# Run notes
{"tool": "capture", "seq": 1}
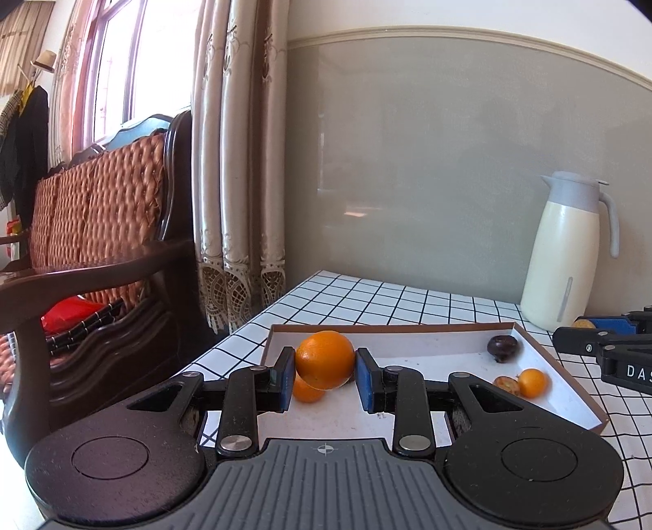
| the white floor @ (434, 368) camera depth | 34.8 centimetres |
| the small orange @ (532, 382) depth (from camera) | 27.5 centimetres |
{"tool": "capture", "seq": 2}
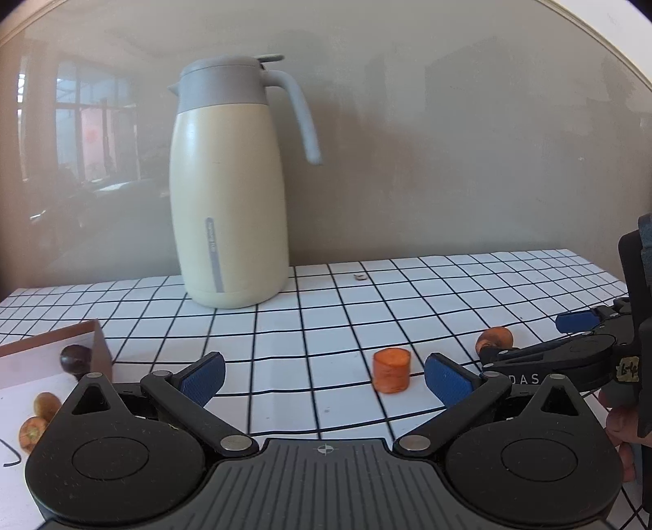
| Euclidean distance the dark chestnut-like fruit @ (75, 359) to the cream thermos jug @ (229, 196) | 20.9 centimetres |
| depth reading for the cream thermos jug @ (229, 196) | 27.8 centimetres |
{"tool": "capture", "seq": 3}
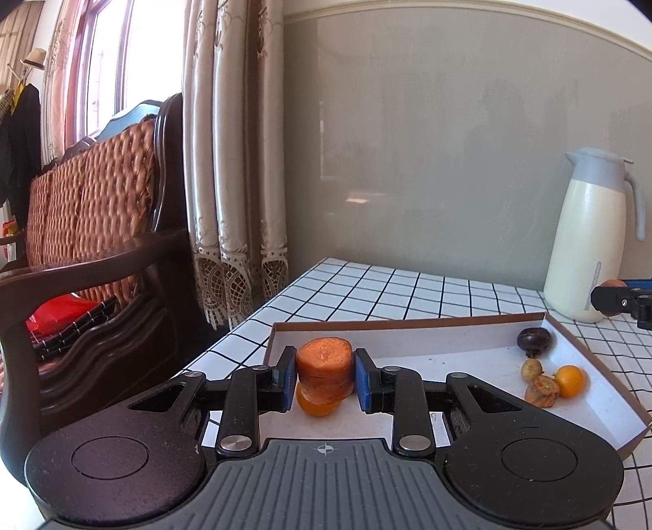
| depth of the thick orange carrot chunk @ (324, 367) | 13.3 centimetres |
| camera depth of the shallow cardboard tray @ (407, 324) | 30.8 centimetres |
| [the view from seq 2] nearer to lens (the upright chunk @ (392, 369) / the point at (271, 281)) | the upright chunk @ (392, 369) |
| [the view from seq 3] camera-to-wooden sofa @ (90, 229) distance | 71.5 centimetres |
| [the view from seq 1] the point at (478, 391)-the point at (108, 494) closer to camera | the point at (108, 494) |
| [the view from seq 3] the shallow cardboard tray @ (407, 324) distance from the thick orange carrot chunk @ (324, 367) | 19.6 centimetres |
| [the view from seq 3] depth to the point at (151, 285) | 61.5 centimetres |
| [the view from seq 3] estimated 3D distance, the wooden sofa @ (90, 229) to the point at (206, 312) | 51.7 centimetres |
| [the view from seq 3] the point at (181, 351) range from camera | 67.3 centimetres |
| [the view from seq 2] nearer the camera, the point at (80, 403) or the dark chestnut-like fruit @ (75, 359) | the point at (80, 403) |
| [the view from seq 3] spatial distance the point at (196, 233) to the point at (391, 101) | 46.2 centimetres |
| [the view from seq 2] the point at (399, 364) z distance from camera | 21.3 centimetres |
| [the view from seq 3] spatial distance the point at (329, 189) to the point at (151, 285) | 45.3 centimetres |
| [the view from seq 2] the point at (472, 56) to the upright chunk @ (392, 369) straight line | 49.3 centimetres |
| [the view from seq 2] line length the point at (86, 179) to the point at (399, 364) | 50.8 centimetres |
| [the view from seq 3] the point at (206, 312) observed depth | 63.1 centimetres |
